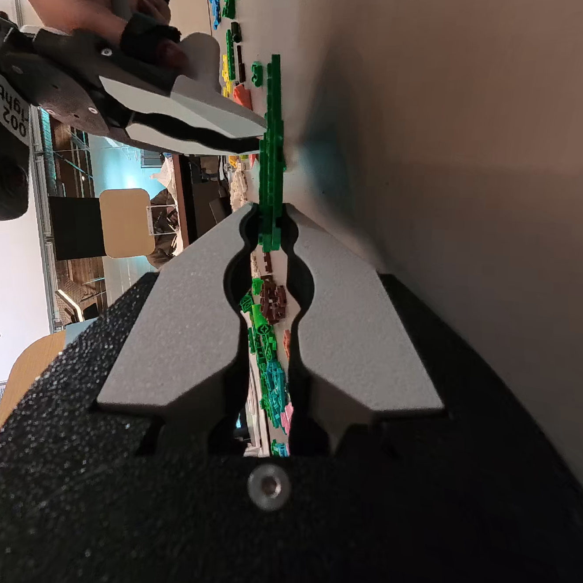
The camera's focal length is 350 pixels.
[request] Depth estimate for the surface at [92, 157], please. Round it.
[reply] 358 cm
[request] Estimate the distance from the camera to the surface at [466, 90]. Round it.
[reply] 7 cm
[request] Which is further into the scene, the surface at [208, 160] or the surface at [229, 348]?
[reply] the surface at [208, 160]
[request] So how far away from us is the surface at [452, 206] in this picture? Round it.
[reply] 8 cm
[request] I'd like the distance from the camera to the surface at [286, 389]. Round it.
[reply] 29 cm
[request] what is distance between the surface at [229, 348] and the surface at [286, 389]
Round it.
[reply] 23 cm
